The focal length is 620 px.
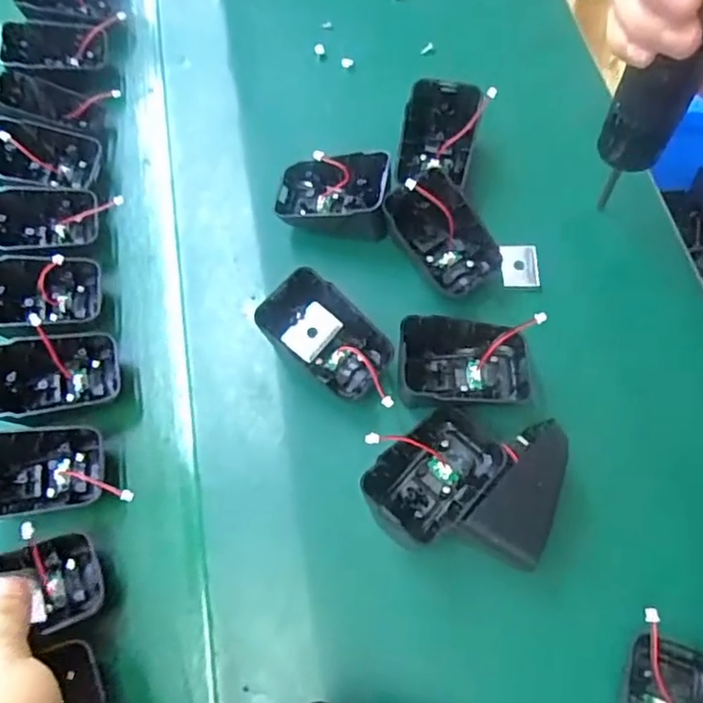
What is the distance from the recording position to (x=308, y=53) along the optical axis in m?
0.443

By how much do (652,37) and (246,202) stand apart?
9.29 inches

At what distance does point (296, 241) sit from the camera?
1.259ft

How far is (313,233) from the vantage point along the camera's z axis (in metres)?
0.382

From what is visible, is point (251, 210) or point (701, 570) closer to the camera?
point (701, 570)

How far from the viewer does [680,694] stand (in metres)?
0.262

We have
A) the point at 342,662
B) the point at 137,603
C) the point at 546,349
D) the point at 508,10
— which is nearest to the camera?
the point at 342,662

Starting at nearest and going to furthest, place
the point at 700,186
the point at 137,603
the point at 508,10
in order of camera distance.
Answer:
the point at 137,603 → the point at 508,10 → the point at 700,186

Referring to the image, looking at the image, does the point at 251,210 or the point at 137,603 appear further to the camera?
the point at 251,210

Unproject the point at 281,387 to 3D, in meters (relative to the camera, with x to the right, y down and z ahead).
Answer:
(-0.039, 0.020, 0.346)

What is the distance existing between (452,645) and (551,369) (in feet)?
0.519

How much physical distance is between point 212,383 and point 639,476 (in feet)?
0.779

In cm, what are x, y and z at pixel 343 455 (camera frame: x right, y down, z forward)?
(-0.4, 5.6, 33.1)

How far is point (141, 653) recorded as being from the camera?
0.306m

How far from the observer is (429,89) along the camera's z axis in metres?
0.378

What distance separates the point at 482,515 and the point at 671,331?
163 mm

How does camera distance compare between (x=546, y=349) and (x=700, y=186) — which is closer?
(x=546, y=349)

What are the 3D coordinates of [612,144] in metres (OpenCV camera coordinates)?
(0.136, -0.108, 0.324)

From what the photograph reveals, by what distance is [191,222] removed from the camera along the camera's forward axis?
39.2cm

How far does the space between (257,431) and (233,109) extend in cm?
22.5

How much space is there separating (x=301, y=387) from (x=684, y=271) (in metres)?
0.226

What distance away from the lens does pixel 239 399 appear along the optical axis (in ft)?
1.132

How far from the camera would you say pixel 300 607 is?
299 mm
